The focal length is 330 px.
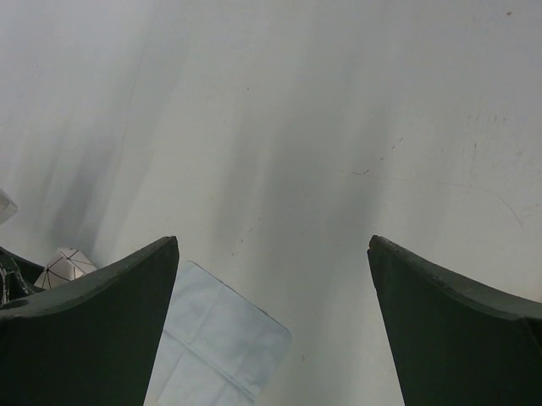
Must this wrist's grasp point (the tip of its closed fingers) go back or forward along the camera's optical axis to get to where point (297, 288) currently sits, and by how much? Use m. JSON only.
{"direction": "forward", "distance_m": 0.167}

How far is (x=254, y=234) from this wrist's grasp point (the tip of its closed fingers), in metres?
0.19

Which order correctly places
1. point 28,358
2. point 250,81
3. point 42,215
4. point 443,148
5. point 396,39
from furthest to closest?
point 42,215, point 250,81, point 396,39, point 443,148, point 28,358

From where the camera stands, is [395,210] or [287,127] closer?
[395,210]

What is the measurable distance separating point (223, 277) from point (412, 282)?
0.26 meters

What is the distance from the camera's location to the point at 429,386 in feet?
0.30

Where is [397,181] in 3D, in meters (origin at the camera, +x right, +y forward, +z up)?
(0.119, 0.313, 0.014)

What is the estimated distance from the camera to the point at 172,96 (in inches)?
15.77

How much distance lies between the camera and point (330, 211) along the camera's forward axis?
1.064 feet

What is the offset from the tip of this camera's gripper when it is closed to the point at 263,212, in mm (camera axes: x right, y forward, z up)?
(-7, 192, 1)

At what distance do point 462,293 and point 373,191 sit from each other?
243mm

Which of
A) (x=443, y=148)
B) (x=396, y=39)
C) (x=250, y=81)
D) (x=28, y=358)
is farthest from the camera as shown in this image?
(x=250, y=81)

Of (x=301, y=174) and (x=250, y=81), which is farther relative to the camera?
(x=250, y=81)

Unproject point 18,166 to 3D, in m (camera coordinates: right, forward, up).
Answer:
(-0.338, 0.441, 0.039)

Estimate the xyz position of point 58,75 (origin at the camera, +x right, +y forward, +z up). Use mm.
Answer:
(-294, 456, 165)

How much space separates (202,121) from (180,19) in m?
0.15

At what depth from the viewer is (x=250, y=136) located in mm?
363

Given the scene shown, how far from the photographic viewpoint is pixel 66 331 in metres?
0.07

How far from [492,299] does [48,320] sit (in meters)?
0.10

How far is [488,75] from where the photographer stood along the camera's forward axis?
1.015 ft

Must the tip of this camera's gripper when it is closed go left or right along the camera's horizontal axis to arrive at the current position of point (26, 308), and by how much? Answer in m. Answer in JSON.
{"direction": "left", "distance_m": 0.052}

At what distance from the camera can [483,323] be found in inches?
2.64

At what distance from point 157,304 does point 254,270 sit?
8.33 inches

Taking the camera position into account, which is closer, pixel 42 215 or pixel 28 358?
pixel 28 358

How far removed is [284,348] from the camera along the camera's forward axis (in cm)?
30.8

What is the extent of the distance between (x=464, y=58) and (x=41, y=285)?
494mm

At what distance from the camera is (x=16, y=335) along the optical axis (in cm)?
5.8
